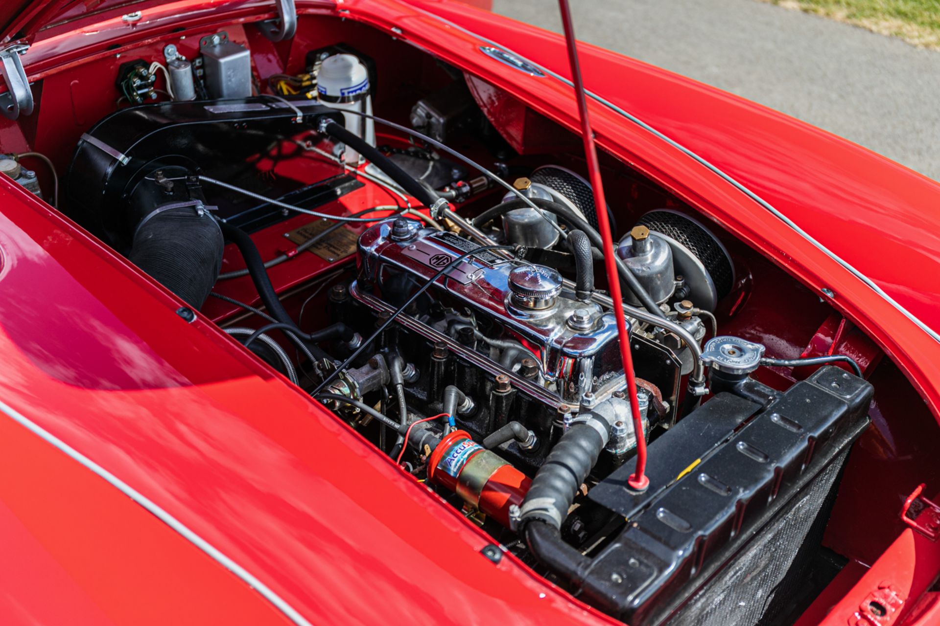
How far back from the lens is the point at column 933, row 230?
(a) 1.13 m (b) 2.62 m (c) 1.72 m (d) 0.74 m
Answer:
c
Looking at this photo, what's the depth of the silver canister seen at column 648, row 264?
(a) 3.35 m (b) 1.69 m (c) 0.85 m (d) 6.65 m
Answer:
b
Estimate the distance that separates the hose clamp seen at column 172, row 206 and the black cable seen at column 403, row 308.
(a) 0.36 m (b) 0.09 m (c) 0.73 m (d) 0.18 m
Answer:
a
Let me check the distance from the silver canister seen at column 648, row 264 to the black rubber hose seen at column 590, row 235.
(a) 0.20 m (b) 0.10 m
Answer:
b
distance camera the hose clamp seen at column 172, row 206
(a) 1.77 m (b) 0.91 m
Answer:
a
